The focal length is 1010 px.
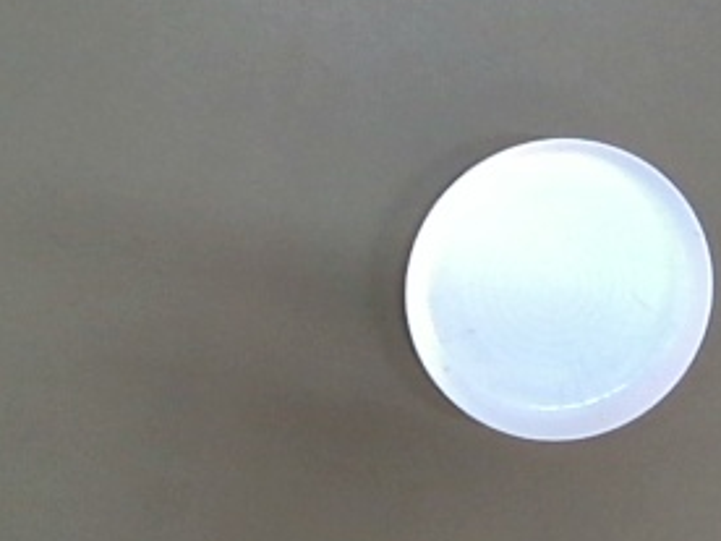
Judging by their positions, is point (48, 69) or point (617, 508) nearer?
point (48, 69)

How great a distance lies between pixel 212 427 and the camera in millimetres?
641

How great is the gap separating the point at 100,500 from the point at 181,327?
0.411 feet

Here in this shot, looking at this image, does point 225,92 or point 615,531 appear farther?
point 615,531

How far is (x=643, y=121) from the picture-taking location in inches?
23.71

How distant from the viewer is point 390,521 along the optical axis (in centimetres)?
65.3

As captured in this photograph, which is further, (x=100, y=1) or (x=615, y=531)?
(x=615, y=531)

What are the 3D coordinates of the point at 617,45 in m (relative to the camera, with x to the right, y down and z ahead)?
(0.153, -0.134, 0.594)

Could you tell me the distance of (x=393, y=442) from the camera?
2.109 ft

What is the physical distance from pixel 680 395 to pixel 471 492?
14.5 cm

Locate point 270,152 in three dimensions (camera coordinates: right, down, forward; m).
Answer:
(-0.054, -0.071, 0.607)

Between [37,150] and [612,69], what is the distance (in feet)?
1.14

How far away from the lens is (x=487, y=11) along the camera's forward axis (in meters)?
0.59

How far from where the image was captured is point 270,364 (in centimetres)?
63.3

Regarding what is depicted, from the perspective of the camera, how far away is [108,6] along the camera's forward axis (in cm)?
59.0

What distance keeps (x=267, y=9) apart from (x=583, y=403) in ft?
1.01

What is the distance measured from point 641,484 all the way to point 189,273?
12.41 inches

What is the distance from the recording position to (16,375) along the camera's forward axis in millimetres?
634

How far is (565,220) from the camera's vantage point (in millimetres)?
606

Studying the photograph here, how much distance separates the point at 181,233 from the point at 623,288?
270 mm

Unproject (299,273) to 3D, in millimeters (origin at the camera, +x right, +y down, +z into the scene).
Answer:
(-37, 1, 621)
